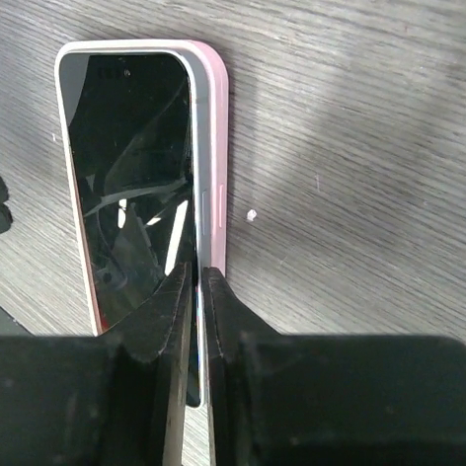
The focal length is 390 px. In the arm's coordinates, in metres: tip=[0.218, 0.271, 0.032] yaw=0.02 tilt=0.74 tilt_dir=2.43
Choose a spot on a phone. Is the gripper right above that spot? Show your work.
Phone: at (143, 103)
Where the gripper would land: (201, 271)
Error right in the image ≈ -0.026 m
Error up in the image ≈ 0.062 m
Image right, in the arm's axes = (cos(yaw), sin(yaw)) = (cos(0.02), sin(0.02)) = (1.000, 0.020)
Image up, in the arm's axes = (-sin(yaw), cos(yaw)) = (-0.020, 1.000)
Move = error right × image right + error up × image up = -0.026 × (1.000, 0.020) + 0.062 × (-0.020, 1.000) = (-0.027, 0.061) m
Target = tip + move = (0.218, 0.271) + (-0.027, 0.061) = (0.191, 0.332) m
Length of the move = √((-0.027)² + 0.061²) = 0.067 m
Lined up (within 0.02 m)? 0.067 ≥ 0.02, so no
